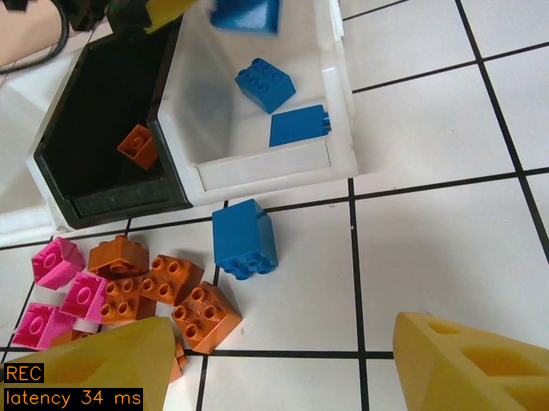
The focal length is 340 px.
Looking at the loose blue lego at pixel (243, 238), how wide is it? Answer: about 4.2 cm
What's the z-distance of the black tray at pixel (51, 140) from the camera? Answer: about 27.2 cm
